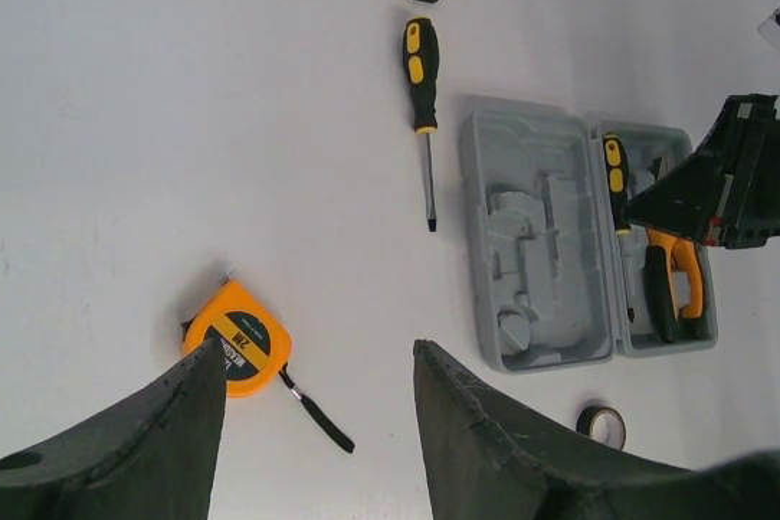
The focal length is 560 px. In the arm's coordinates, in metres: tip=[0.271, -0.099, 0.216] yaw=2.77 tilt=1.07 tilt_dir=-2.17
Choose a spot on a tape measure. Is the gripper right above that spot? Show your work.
Tape measure: pixel (256, 344)
Where the gripper would land: (191, 362)
Error right in the image ≈ 0.035 m
Error up in the image ≈ 0.009 m
Image right, in the arm's axes = (cos(yaw), sin(yaw)) = (cos(2.77), sin(2.77)) = (-0.932, 0.363)
Image up, in the arm's axes = (-sin(yaw), cos(yaw)) = (-0.363, -0.932)
Move = error right × image right + error up × image up = 0.035 × (-0.932, 0.363) + 0.009 × (-0.363, -0.932) = (-0.036, 0.004) m
Target = tip + move = (0.271, -0.099) + (-0.036, 0.004) = (0.235, -0.095) m
Length of the move = √((-0.036)² + 0.004²) = 0.036 m
Lined up (within 0.02 m)? 0.036 ≥ 0.02, so no
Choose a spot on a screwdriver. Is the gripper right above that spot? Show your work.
Screwdriver: pixel (419, 39)
Where the gripper would land: (191, 362)
Error right in the image ≈ 0.152 m
Error up in the image ≈ 0.231 m
Image right, in the arm's axes = (cos(yaw), sin(yaw)) = (cos(2.77), sin(2.77)) = (-0.932, 0.363)
Image up, in the arm's axes = (-sin(yaw), cos(yaw)) = (-0.363, -0.932)
Move = error right × image right + error up × image up = 0.152 × (-0.932, 0.363) + 0.231 × (-0.363, -0.932) = (-0.226, -0.160) m
Target = tip + move = (0.271, -0.099) + (-0.226, -0.160) = (0.045, -0.259) m
Length of the move = √((-0.226)² + (-0.160)²) = 0.277 m
Lined up (within 0.02 m)? 0.277 ≥ 0.02, so no
